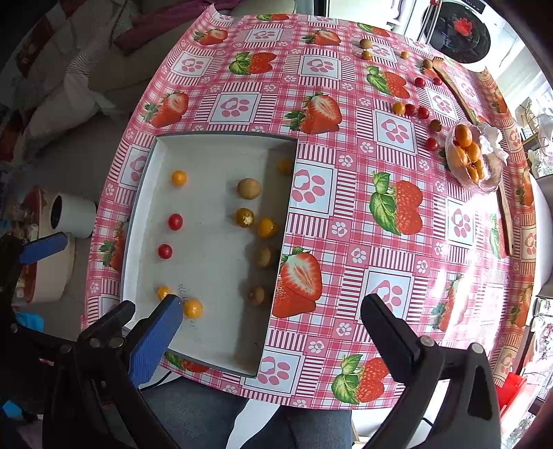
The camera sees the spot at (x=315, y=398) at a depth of 8.8 inches.
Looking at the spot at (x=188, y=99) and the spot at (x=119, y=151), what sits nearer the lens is the spot at (x=119, y=151).
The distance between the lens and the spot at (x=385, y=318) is 3.2 inches.
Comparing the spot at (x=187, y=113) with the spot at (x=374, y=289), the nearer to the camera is the spot at (x=374, y=289).
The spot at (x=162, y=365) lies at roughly 9.8 inches from the camera.
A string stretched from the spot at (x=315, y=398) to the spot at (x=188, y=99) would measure 20.2 inches.
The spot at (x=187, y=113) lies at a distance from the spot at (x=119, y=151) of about 5.2 inches.
